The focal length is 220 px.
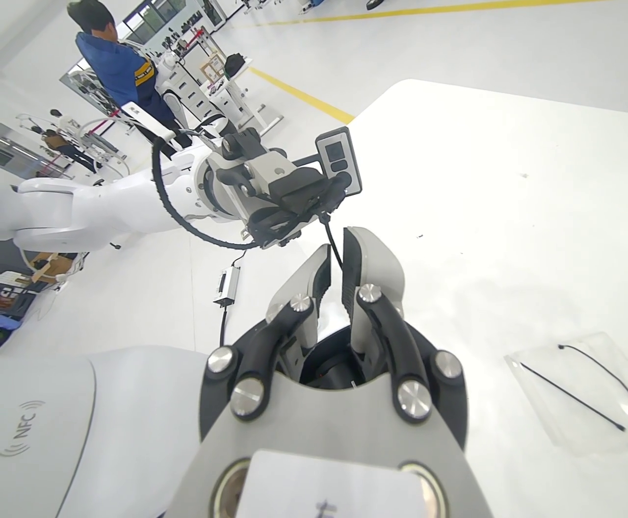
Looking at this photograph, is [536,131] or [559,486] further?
[536,131]

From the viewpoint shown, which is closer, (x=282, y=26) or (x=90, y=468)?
(x=90, y=468)

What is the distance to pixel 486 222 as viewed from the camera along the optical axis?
38.5 centimetres

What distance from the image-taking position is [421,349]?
0.075 metres

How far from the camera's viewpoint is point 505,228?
36.7cm

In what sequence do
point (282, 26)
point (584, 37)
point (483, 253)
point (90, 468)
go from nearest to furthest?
point (90, 468) → point (483, 253) → point (584, 37) → point (282, 26)

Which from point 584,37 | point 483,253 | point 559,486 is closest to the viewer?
point 559,486

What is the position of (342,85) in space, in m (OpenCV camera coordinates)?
(0.103, -1.721, 2.390)

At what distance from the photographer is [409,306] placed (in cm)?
37.8

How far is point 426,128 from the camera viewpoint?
557 millimetres

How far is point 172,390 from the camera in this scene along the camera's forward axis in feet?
0.870

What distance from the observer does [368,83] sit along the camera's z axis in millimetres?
2170

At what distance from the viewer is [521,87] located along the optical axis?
1.365 meters

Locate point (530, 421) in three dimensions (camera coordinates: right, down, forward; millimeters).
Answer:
(234, 213, 259)

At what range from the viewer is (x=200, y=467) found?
0.048 metres

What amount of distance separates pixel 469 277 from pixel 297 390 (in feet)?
1.241

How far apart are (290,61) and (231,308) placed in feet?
12.682

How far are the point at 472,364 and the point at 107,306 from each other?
3394 millimetres

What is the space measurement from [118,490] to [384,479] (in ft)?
0.991

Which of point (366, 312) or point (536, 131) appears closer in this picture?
point (366, 312)

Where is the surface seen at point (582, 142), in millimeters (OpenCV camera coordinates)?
(428, -172, 375)

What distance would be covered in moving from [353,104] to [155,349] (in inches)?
94.51

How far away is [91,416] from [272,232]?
289 mm
